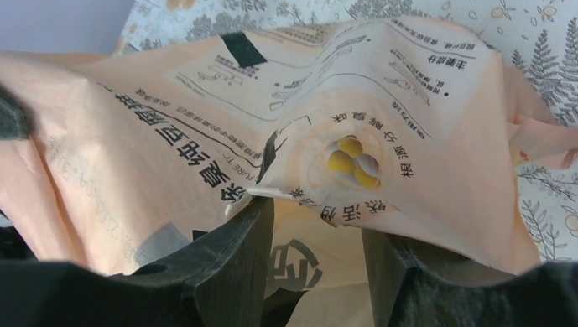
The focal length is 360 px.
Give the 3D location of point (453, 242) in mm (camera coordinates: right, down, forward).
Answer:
(43, 21, 92)

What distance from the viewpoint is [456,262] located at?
0.076 meters

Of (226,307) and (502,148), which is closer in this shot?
(226,307)

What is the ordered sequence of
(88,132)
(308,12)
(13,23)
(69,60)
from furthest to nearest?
(13,23), (308,12), (69,60), (88,132)

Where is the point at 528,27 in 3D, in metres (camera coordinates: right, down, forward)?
(0.170, -0.097, 0.241)

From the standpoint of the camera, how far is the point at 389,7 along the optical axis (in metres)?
0.315

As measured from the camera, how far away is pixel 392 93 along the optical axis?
131mm

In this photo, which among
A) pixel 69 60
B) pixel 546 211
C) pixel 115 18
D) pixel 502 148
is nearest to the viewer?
pixel 502 148

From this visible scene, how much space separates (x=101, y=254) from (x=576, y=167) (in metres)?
0.266

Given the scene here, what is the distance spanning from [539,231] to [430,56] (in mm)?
156

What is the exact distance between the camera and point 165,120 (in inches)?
6.41

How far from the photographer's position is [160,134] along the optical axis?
0.157 m

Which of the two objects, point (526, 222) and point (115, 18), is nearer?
point (526, 222)

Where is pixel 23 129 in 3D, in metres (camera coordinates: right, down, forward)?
(-0.114, -0.015, 0.164)

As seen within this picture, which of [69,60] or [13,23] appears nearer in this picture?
[69,60]

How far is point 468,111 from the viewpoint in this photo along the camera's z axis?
136 mm

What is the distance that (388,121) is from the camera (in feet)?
0.400

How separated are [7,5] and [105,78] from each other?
56.7 centimetres

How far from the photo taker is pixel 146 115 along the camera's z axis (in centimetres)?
16.2

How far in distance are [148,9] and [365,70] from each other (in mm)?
568

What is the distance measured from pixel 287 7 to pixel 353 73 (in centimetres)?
29.8

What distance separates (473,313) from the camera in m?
0.046

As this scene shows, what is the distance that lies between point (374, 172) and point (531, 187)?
17.9 centimetres
